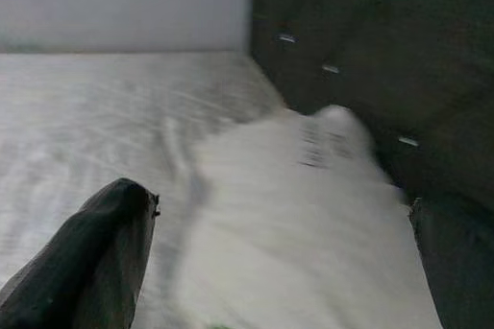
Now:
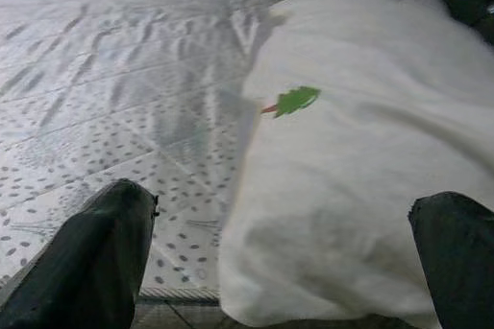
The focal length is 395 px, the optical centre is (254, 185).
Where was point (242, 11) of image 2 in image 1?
[174, 115]
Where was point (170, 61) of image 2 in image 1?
hidden
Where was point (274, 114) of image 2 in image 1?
out of view
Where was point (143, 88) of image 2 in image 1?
hidden
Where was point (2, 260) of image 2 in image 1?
out of view
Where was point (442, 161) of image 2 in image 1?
out of view
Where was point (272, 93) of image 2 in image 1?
[205, 318]
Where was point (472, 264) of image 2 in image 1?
on the gripper
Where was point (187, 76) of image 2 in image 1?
hidden
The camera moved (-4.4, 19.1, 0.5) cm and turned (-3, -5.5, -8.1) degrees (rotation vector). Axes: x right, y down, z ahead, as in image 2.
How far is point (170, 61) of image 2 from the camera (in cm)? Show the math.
In image 1: hidden, so can't triangulate
Depth: about 68.1 cm
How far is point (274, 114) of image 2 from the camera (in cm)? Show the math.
In image 1: out of view, so can't triangulate
Depth: about 35.0 cm
